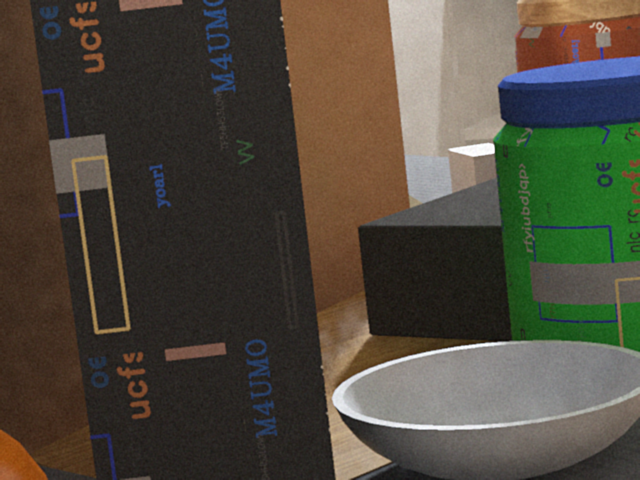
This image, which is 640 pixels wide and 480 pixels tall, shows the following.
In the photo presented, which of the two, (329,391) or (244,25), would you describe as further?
(329,391)

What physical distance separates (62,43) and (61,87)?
0.035ft

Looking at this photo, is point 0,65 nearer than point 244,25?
No

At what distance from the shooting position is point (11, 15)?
0.575 m

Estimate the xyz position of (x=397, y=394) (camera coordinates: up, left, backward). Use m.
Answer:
(-0.048, -0.024, -0.543)

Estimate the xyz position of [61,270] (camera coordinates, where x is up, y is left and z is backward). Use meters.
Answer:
(-0.010, 0.088, -0.595)

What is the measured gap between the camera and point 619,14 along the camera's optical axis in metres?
0.917

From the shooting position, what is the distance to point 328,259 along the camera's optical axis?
0.757 meters

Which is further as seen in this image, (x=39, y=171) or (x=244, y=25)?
(x=39, y=171)

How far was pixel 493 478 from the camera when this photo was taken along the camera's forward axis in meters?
0.486

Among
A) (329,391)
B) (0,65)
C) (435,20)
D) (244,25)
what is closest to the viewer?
(244,25)

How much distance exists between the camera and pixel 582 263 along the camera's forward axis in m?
0.562

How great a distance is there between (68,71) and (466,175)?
55.7cm

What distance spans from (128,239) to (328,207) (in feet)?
1.090

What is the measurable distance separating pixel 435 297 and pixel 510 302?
0.077 m

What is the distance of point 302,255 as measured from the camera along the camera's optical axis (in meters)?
0.431

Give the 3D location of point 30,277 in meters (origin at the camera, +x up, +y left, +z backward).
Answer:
(-0.012, 0.096, -0.581)

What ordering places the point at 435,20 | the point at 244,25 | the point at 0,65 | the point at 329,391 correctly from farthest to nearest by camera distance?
the point at 435,20 → the point at 329,391 → the point at 0,65 → the point at 244,25

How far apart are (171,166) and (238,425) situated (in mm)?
67

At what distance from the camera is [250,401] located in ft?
1.433

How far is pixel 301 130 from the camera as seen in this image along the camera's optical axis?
0.738m

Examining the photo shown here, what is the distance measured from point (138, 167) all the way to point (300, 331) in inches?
2.23

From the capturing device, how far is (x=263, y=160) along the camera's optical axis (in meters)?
0.427
